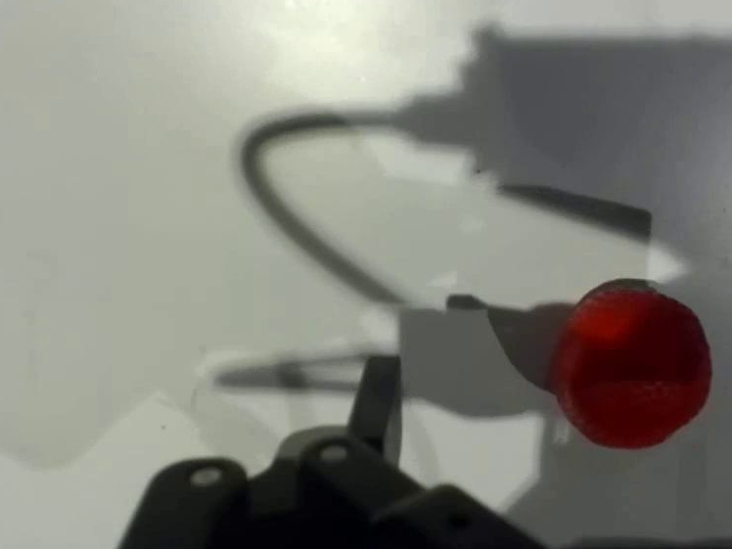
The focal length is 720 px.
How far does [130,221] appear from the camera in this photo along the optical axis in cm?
22.9

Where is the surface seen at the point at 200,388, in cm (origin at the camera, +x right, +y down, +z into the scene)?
(-5.3, 3.7, 24.3)

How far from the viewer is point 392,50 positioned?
203 mm

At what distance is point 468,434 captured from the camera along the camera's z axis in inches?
9.21

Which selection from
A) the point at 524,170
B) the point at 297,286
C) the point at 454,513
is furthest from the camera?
the point at 297,286

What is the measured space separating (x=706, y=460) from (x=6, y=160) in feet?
0.78

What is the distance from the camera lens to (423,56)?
0.20 metres

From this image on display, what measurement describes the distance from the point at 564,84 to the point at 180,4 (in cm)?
10.9

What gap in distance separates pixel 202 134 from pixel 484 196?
0.09m

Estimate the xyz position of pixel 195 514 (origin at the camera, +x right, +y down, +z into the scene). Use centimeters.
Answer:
(-2.3, 3.3, 10.2)

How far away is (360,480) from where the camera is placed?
0.11 meters

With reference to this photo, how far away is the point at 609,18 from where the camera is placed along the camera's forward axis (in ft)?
0.63

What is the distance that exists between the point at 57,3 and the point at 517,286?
15.3 cm

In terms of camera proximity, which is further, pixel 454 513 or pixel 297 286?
pixel 297 286

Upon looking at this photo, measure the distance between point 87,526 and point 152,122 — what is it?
144 mm

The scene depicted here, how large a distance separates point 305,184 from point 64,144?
0.234 feet

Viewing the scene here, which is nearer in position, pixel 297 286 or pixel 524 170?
pixel 524 170

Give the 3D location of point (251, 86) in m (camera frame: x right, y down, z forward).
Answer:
(-0.032, -0.054, 0.212)

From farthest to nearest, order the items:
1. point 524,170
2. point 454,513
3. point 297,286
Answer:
point 297,286 > point 524,170 > point 454,513

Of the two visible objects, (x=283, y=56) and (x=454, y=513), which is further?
(x=283, y=56)

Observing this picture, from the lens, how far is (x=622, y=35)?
0.19 metres

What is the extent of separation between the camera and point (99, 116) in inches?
8.70

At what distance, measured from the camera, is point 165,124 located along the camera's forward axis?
0.22 metres
